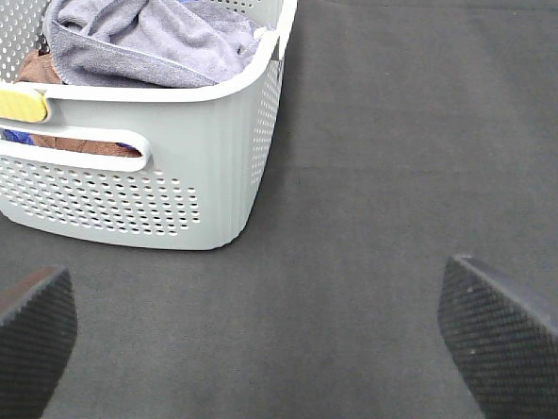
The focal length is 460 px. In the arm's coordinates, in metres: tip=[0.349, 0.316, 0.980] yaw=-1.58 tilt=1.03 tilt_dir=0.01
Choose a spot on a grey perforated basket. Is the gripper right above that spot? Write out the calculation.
Grey perforated basket: pixel (142, 192)
Where the gripper would land: below the image
Gap right in the image ≈ -0.080 m
Gap up in the image ≈ 0.142 m
Image right, in the arm's axes = (cos(yaw), sin(yaw)) = (cos(-1.58), sin(-1.58)) = (-0.009, -1.000)
Image up, in the arm's axes = (-sin(yaw), cos(yaw)) = (1.000, -0.009)
Move = gap right × image right + gap up × image up = -0.080 × (-0.009, -1.000) + 0.142 × (1.000, -0.009) = (0.143, 0.079) m
Target = tip + move = (0.349, 0.316) + (0.143, 0.079) = (0.492, 0.395) m
Length of the move = √(0.143² + 0.079²) = 0.163 m
Lined up (within 0.02 m)? 0.163 ≥ 0.02, so no
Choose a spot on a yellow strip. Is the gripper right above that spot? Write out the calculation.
Yellow strip: pixel (3, 101)
Where the gripper would land: below the image
Gap right in the image ≈ -0.138 m
Gap up in the image ≈ 0.139 m
Image right, in the arm's axes = (cos(yaw), sin(yaw)) = (cos(-1.58), sin(-1.58)) = (-0.009, -1.000)
Image up, in the arm's axes = (-sin(yaw), cos(yaw)) = (1.000, -0.009)
Move = gap right × image right + gap up × image up = -0.138 × (-0.009, -1.000) + 0.139 × (1.000, -0.009) = (0.140, 0.137) m
Target = tip + move = (0.349, 0.316) + (0.140, 0.137) = (0.489, 0.453) m
Length of the move = √(0.140² + 0.137²) = 0.196 m
Lined up (within 0.02 m)? 0.196 ≥ 0.02, so no
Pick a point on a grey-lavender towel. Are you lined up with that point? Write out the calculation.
Grey-lavender towel: pixel (142, 37)
Where the gripper would land: below the image
Gap right in the image ≈ -0.125 m
Gap up in the image ≈ 0.384 m
Image right, in the arm's axes = (cos(yaw), sin(yaw)) = (cos(-1.58), sin(-1.58)) = (-0.009, -1.000)
Image up, in the arm's axes = (-sin(yaw), cos(yaw)) = (1.000, -0.009)
Move = gap right × image right + gap up × image up = -0.125 × (-0.009, -1.000) + 0.384 × (1.000, -0.009) = (0.385, 0.122) m
Target = tip + move = (0.349, 0.316) + (0.385, 0.122) = (0.734, 0.438) m
Length of the move = √(0.385² + 0.122²) = 0.404 m
Lined up (within 0.02 m)? 0.404 ≥ 0.02, so no
